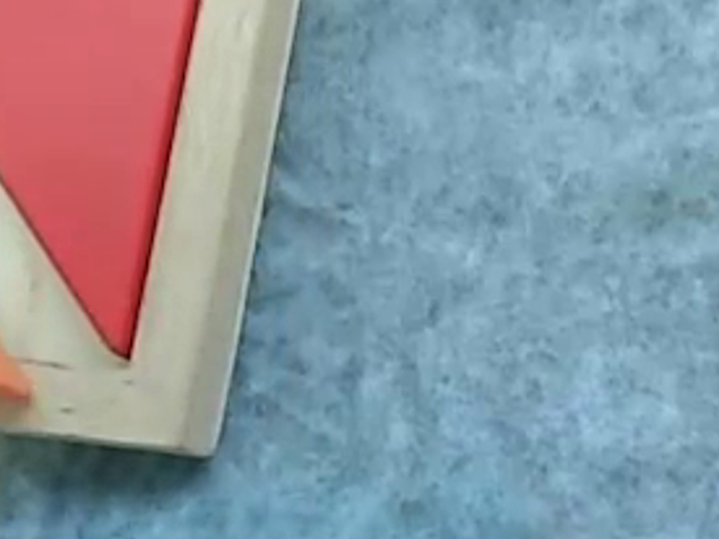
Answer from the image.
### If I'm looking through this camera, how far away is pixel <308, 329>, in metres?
0.155

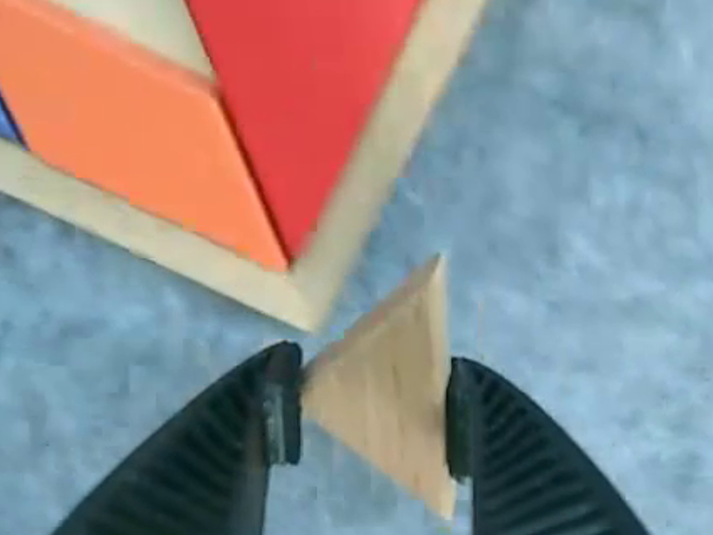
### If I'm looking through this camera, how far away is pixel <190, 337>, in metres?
0.159

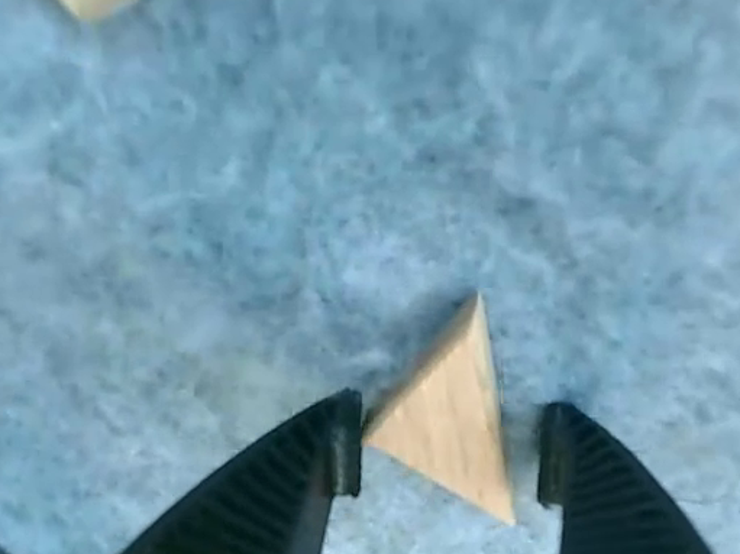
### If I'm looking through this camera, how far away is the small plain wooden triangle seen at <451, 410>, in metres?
0.105

